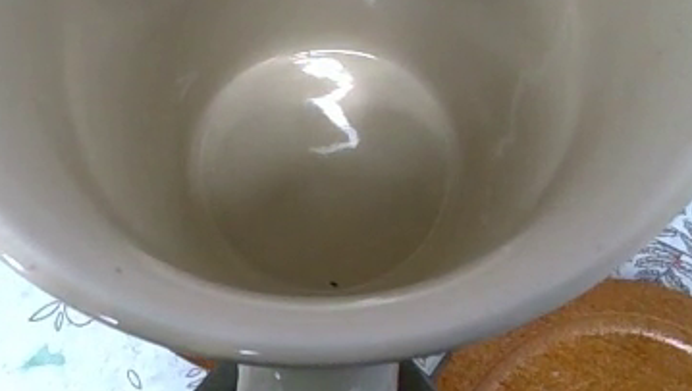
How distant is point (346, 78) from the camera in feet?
0.530

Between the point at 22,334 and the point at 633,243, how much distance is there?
19.6 centimetres

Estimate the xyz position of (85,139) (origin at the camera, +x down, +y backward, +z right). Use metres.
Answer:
(-0.008, -0.115, -0.036)

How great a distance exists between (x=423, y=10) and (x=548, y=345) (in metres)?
0.111

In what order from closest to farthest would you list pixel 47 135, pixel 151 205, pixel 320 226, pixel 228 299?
1. pixel 228 299
2. pixel 47 135
3. pixel 151 205
4. pixel 320 226

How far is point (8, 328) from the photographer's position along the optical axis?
229 mm

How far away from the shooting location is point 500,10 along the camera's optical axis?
0.134 metres

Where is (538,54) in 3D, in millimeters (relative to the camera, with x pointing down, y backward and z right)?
(-21, -127, 29)

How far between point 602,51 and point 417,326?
0.174ft

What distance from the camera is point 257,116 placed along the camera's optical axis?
0.162 meters

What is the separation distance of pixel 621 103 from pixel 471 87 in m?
0.051

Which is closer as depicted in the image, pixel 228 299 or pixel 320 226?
pixel 228 299

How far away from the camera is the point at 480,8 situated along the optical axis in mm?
137

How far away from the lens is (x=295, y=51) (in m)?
0.162

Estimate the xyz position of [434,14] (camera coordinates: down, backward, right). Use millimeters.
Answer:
(-31, -146, 15)

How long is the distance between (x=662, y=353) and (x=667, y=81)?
151 millimetres

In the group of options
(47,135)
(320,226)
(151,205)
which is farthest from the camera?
(320,226)

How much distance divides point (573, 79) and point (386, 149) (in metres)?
0.050

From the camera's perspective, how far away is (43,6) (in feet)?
0.353

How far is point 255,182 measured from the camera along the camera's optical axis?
160 mm

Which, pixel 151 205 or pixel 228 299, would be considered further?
pixel 151 205

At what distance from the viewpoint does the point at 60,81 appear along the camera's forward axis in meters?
0.111

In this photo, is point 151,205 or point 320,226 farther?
point 320,226
